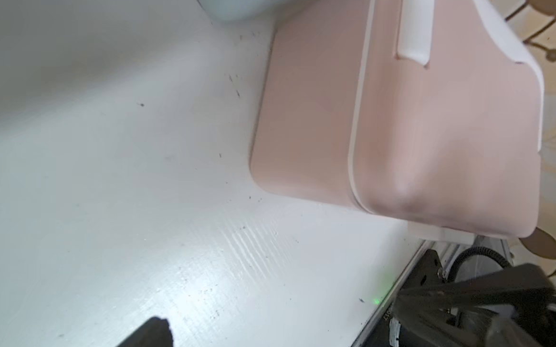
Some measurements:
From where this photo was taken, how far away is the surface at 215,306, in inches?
10.3 inches.
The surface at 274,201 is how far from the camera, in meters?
0.285 meters.
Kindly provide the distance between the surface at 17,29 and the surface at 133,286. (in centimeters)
15.6 centimeters.
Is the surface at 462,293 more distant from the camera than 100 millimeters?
Yes.
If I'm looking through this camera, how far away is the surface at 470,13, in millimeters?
168 millimeters.
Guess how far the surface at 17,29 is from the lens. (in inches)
7.8 inches.
